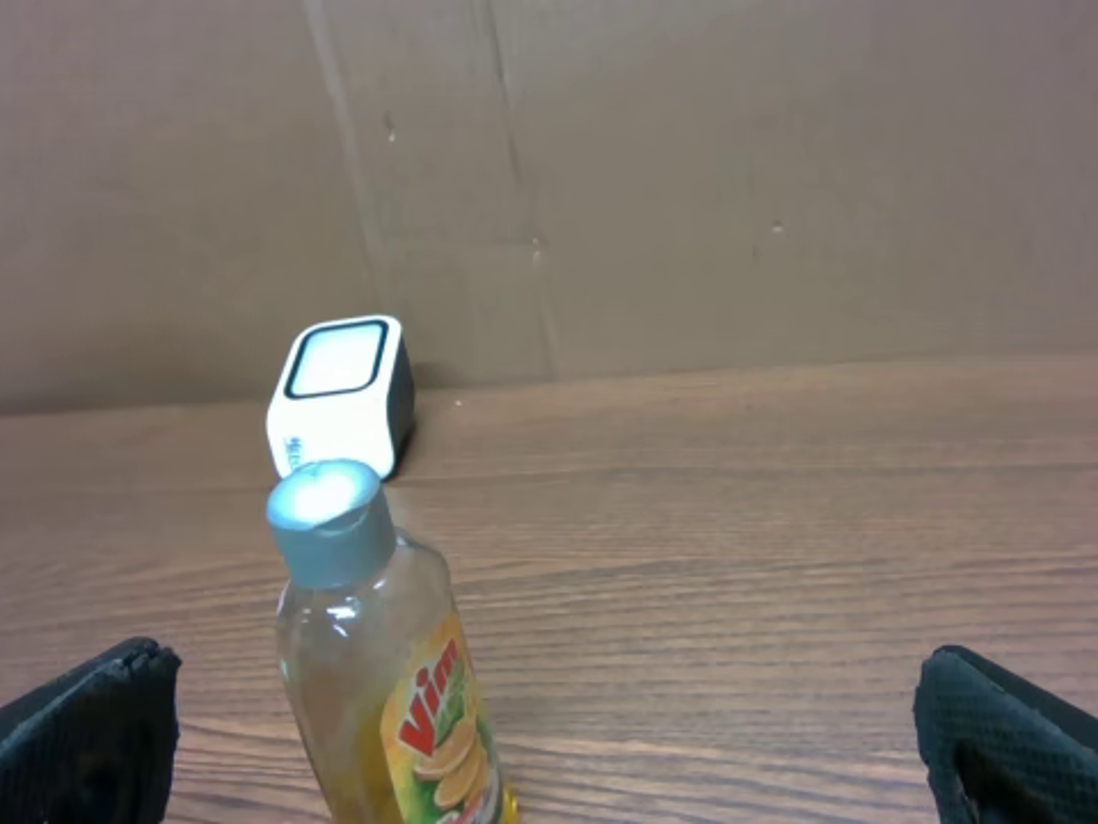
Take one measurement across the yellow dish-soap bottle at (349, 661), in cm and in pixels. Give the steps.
True size ≈ 5.3 cm
Endpoints: (284, 681), (459, 629)
Size in the image = sqrt((459 - 284)^2 + (681 - 629)^2) = 183 px
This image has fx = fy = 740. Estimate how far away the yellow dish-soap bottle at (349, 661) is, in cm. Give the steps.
Distance from the camera = focal length * true size / size in the image = 740 * 5.3 / 183 = 21.4 cm
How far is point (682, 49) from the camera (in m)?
0.522
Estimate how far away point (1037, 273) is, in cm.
54.5
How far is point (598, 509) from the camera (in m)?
0.466
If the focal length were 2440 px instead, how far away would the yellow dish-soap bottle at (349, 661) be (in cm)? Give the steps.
Distance from the camera = focal length * true size / size in the image = 2440 * 5.3 / 183 = 70.7 cm
